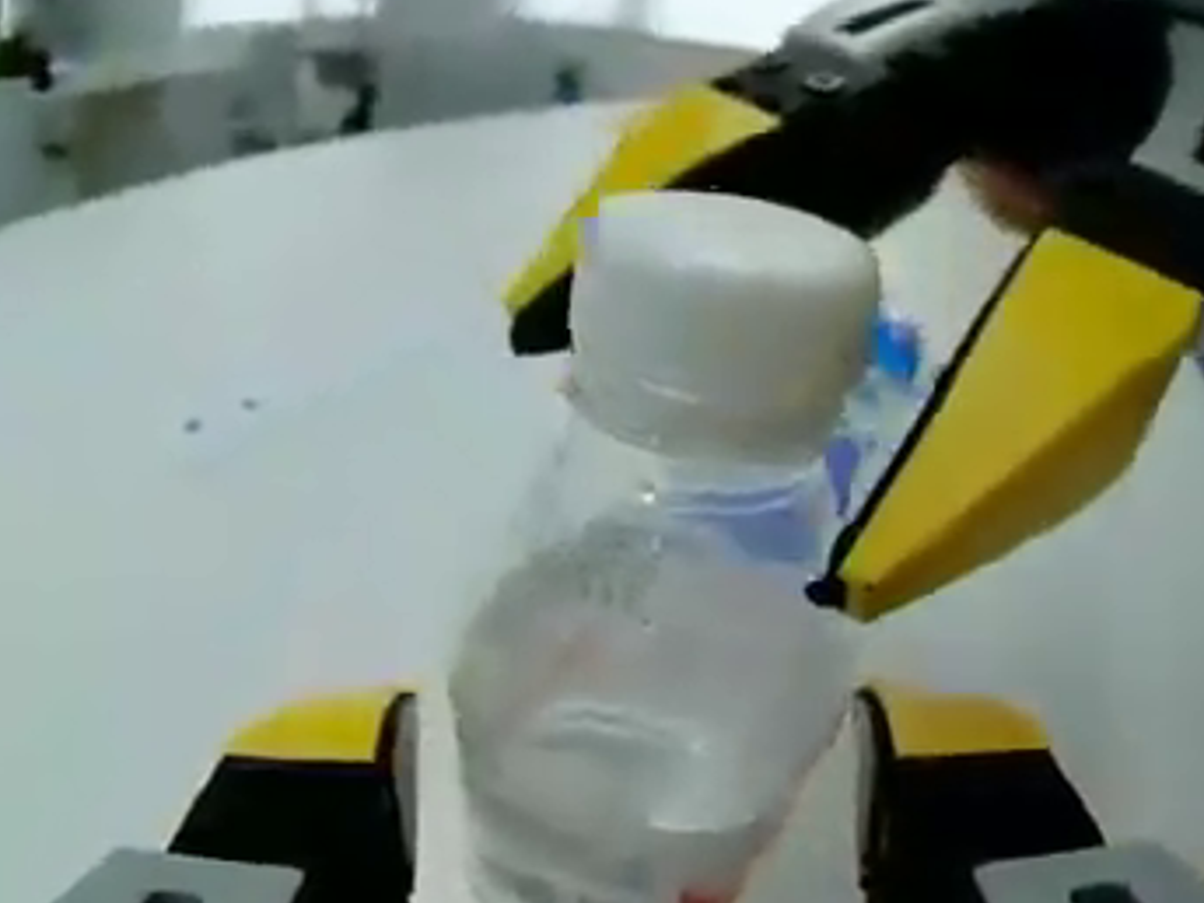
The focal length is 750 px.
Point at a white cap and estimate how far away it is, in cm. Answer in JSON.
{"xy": [726, 295], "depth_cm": 6.4}
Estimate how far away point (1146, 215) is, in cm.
8.7
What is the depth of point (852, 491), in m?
0.347
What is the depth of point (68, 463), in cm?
29.3
